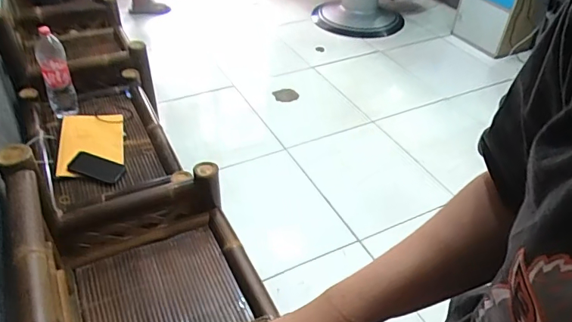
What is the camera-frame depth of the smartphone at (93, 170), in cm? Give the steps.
Opposite edges: (72, 159), (122, 176)
Real size parallel to the image plane ≈ 16.1 cm
Size in the image = √((122 - 72)² + (176 - 159)²) = 53 px
Focal length ≈ 450 px
Depth = focal length × real size / size in the image = 450 × 16.1 / 53 = 136.7 cm
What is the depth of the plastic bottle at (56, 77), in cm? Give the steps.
Opposite edges: (42, 25), (67, 115)
Real size parallel to the image plane ≈ 30.1 cm
Size in the image = √((67 - 42)² + (115 - 25)²) = 93 px
Depth = focal length × real size / size in the image = 450 × 30.1 / 93 = 145.6 cm
